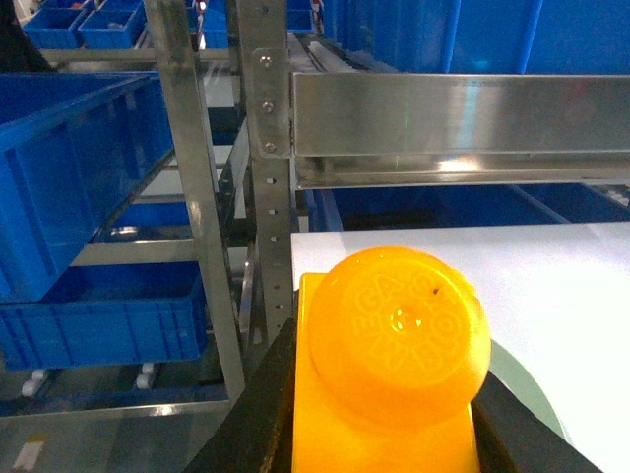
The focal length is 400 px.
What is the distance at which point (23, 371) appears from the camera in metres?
1.108

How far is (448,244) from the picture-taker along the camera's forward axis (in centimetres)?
44.0

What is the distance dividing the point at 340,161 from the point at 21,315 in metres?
0.746

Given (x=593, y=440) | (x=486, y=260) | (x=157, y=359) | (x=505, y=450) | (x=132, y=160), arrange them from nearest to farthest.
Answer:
(x=505, y=450) → (x=593, y=440) → (x=486, y=260) → (x=132, y=160) → (x=157, y=359)

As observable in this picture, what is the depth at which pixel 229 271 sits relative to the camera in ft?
2.013

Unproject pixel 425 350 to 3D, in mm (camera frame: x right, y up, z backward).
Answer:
(16, -16, -62)

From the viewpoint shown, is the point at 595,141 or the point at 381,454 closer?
the point at 381,454

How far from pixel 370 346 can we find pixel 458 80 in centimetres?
32.2

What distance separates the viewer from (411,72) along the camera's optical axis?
1.091ft

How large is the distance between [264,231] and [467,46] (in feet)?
1.136

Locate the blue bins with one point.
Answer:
[69,168]

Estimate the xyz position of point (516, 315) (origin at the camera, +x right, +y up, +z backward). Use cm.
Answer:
(17.7, -6.3, -36.2)

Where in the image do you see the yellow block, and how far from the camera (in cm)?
(394, 356), 6.1 cm

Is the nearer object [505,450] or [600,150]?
[505,450]

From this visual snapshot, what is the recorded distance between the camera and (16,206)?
0.374 m

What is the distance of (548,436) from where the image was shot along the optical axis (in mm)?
63

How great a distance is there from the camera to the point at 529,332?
0.348 meters

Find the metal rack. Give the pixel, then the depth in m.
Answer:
(198, 197), 0.493 m

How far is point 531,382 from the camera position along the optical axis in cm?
29.8

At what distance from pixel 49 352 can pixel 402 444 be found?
970 mm
